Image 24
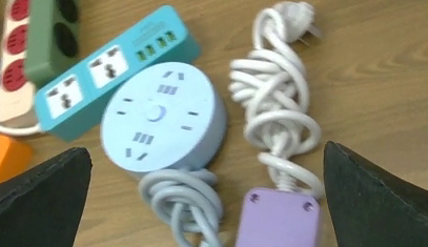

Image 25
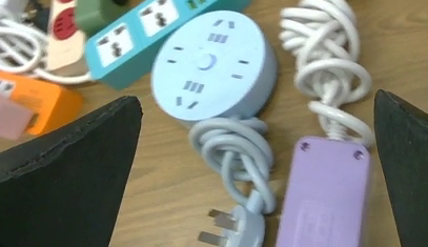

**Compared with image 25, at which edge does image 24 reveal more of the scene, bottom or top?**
top

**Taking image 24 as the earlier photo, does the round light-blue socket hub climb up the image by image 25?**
yes

